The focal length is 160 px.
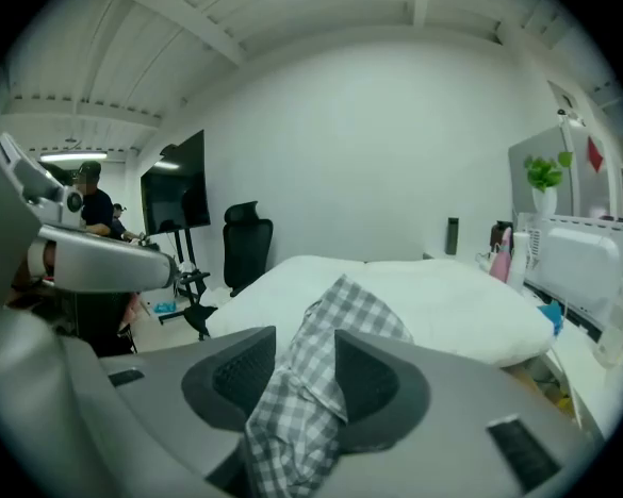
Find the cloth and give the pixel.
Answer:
[320, 353]

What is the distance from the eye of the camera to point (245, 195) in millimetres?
1278

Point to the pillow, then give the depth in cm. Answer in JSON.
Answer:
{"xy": [441, 297], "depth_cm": 25.5}

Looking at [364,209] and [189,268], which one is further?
[189,268]

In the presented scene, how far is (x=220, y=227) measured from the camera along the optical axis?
4.737 ft

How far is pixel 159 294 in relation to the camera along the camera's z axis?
165.6cm

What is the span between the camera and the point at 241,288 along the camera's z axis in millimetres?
788

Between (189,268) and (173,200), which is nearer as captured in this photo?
(173,200)

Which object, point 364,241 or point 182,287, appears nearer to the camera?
point 364,241

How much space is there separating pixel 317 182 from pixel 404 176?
1.861 ft

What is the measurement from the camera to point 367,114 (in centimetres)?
86.0

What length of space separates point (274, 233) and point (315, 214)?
378 millimetres

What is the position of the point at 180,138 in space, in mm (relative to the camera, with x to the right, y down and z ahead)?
(-1680, -1448, 1461)

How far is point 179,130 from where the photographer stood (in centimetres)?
144.8

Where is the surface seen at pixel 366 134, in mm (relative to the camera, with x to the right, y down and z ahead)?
(367, -750, 896)

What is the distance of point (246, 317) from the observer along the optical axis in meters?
0.248

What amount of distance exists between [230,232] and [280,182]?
581 millimetres

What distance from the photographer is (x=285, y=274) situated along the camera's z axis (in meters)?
0.427

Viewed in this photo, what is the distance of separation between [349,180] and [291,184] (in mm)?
424
